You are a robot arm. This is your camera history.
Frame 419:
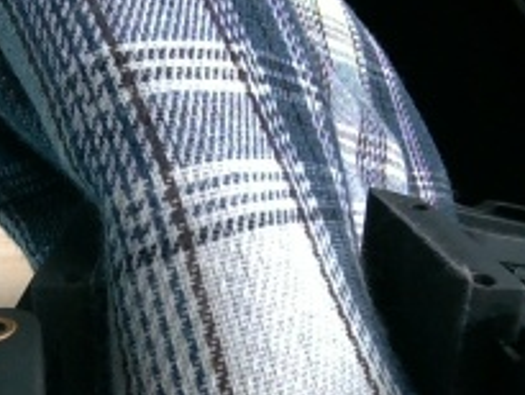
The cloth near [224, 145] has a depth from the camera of 6.7 centimeters.
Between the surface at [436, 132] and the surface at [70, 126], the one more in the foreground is the surface at [70, 126].
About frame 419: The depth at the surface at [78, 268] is 7.1 centimeters.
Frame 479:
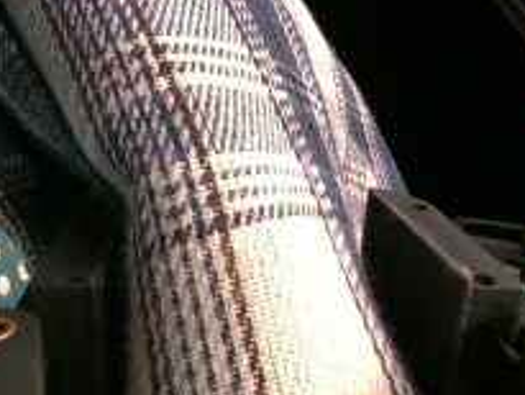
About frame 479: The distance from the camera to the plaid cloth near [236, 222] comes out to 6.4 centimeters.
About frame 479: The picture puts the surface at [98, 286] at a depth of 6.8 centimeters.
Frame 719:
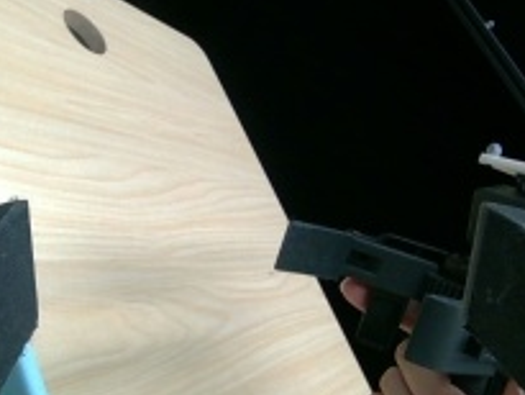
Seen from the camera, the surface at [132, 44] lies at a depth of 55.7 centimeters.
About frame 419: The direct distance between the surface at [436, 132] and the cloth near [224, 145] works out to 133.3 centimeters.
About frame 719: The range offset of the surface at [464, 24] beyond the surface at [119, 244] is 93.6 centimeters.
